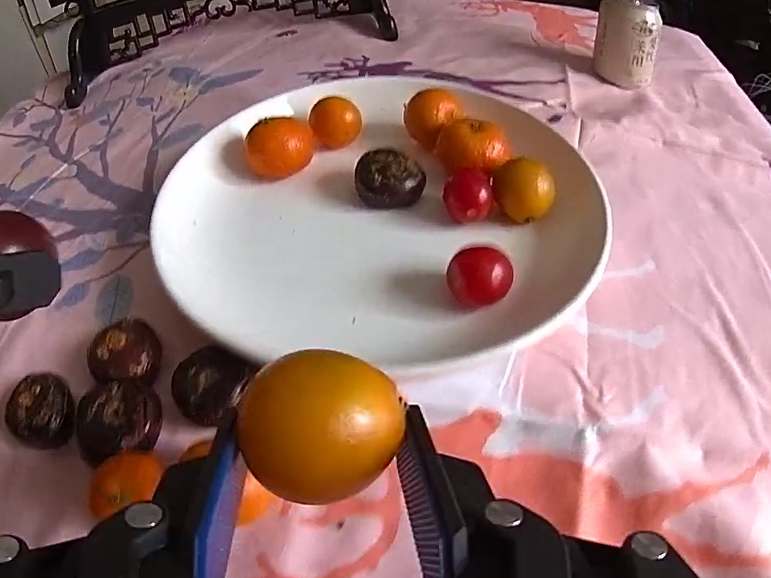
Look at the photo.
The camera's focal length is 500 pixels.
I'm wondering whether the yellow-orange fruit seen at (321, 427) is less wide than 0.02 m. (Y/N)

N

Find the distance between the drink can seen at (628, 39) and the camera. Give it in m. No need to be exact.

0.35 m

The drink can seen at (628, 39) and the dark fruit seen at (390, 178): distance, in m? No need to be exact.

0.30 m

How much is the width of the dark fruit seen at (390, 178), in m? No need to be exact.

0.04 m

The dark fruit seen at (390, 178) vs the yellow-orange fruit seen at (321, 427), which is nearer the lens?

The yellow-orange fruit

